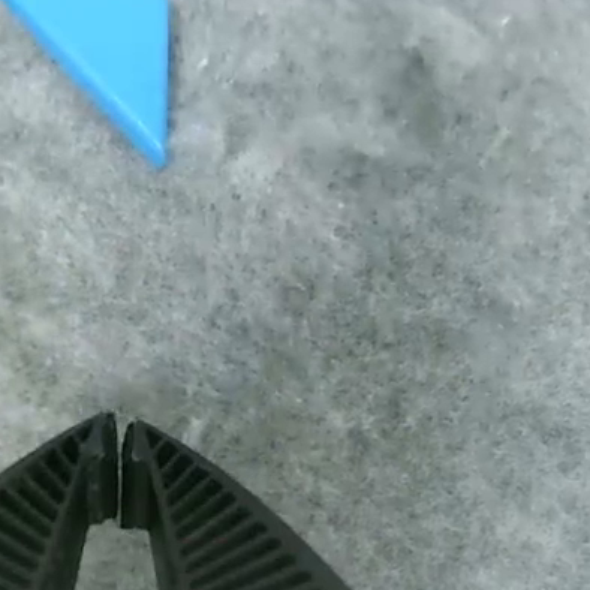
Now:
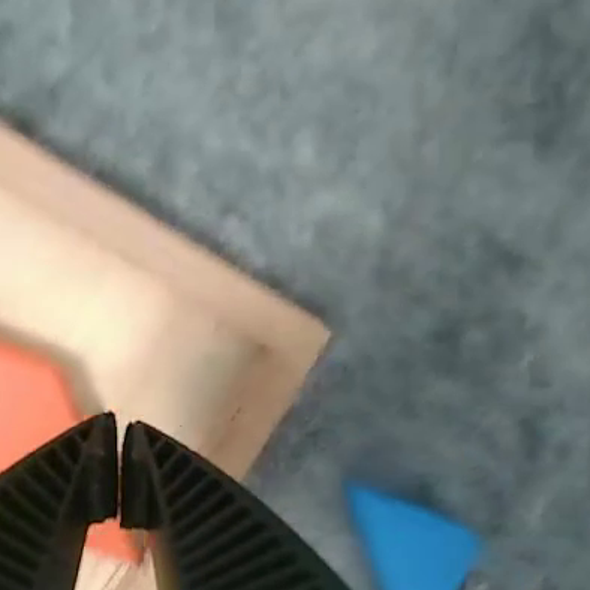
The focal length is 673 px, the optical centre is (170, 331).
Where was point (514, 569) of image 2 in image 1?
[237, 45]
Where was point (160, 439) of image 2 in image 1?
on the gripper
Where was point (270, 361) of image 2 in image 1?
out of view
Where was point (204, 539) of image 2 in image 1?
on the gripper
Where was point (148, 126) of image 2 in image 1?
out of view
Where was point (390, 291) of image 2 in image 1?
out of view
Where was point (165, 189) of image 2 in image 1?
out of view
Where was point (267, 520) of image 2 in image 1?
on the gripper
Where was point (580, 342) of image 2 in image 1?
out of view
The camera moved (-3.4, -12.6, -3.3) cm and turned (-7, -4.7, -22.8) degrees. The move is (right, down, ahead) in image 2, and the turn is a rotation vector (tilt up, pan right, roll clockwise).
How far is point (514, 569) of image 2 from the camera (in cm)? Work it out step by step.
In image 1: (237, 45)
Lens distortion: small
Corrected for the turn = (237, 45) rotated by (7, 4.7, 22.8) degrees = (429, 3)
Parallax in y = 3 − 569 = -566 px
Pixels from centre = 3 − 331 = -328 px
Depth = (focal length × move down − pixels from centre × move ahead) / parallax = (673 × (-12.6) − (-328) × (-3.3)) / (-566) = (-8479.8 − 1082.4) / (-566) = -9562.2 / (-566) = 16.9 cm
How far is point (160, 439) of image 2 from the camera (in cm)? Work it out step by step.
In image 1: it moves with the camera, so can't triangulate
Estimated depth ≈ 11.9 cm
